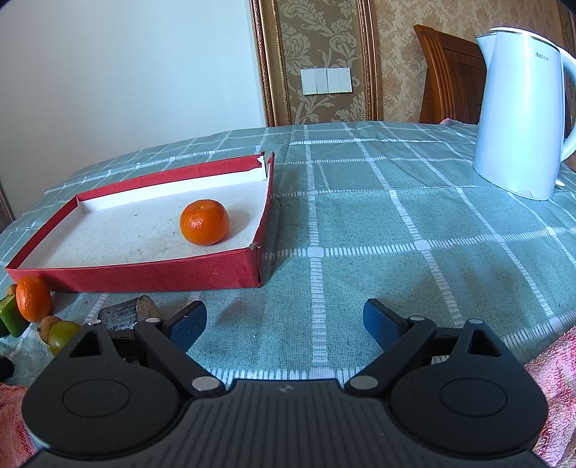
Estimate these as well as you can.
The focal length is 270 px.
Let me know the depth of the tomato.
a) 4.8 in b) 9.9 in c) 2.4 in d) 1.2 in
a) 4.8 in
Let me know whether the small orange @ (205, 221) exceeds 1 in in width.
a) Yes b) No
a) Yes
How far is the tomato @ (63, 330) located from the small orange @ (205, 221)?
a) 1.5 in b) 2.9 in c) 11.0 in d) 5.6 in
d) 5.6 in
